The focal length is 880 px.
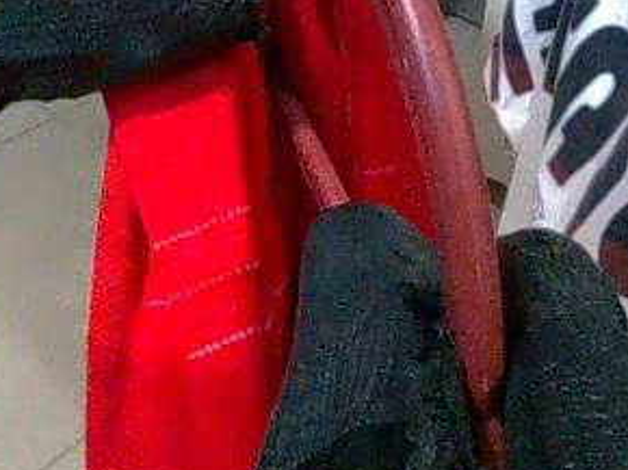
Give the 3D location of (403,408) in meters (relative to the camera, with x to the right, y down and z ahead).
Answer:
(0.006, 0.012, 0.063)

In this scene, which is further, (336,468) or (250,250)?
(250,250)

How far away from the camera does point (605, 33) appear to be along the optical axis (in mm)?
490

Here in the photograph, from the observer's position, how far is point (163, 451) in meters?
0.127

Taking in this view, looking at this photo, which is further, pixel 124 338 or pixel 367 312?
pixel 124 338

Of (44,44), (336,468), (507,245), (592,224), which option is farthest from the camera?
(592,224)

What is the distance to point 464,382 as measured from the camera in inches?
2.79

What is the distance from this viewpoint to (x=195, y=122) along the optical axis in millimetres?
123

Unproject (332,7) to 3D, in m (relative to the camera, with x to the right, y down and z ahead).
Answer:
(0.003, -0.034, 0.129)

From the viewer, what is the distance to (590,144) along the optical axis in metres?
0.503

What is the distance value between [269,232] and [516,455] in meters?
0.066

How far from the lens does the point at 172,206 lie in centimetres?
12.2

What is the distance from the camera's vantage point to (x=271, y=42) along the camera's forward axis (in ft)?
0.444

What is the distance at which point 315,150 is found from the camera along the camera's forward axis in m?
0.133

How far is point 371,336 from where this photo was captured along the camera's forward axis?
69 mm

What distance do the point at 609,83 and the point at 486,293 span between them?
454 millimetres

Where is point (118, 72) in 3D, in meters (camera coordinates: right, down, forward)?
(-0.027, -0.022, 0.119)

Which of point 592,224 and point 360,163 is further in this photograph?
point 592,224

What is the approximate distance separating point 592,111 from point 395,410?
473 mm

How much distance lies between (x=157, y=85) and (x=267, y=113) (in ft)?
0.055

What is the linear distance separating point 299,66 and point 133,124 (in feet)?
0.088

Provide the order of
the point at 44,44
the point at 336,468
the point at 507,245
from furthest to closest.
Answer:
1. the point at 44,44
2. the point at 507,245
3. the point at 336,468
